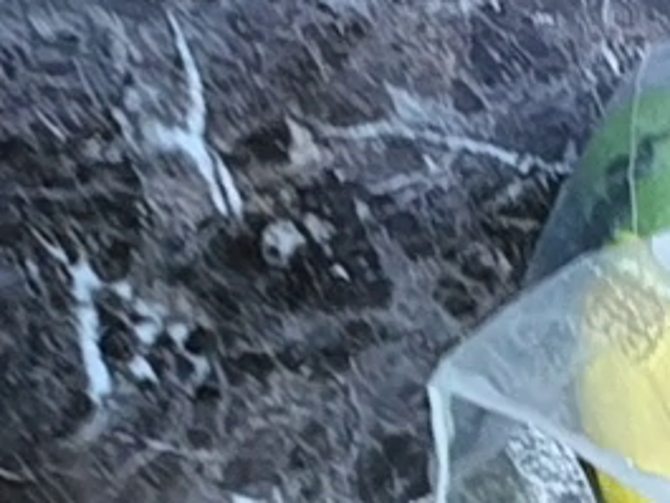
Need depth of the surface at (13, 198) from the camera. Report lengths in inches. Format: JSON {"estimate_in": 9.0}
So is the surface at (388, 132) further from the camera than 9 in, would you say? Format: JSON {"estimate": true}
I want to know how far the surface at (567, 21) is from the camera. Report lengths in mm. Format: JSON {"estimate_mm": 399}
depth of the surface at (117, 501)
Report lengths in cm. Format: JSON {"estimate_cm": 22.1}
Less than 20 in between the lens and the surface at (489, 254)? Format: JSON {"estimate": true}
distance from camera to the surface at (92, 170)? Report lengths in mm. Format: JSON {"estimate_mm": 245}
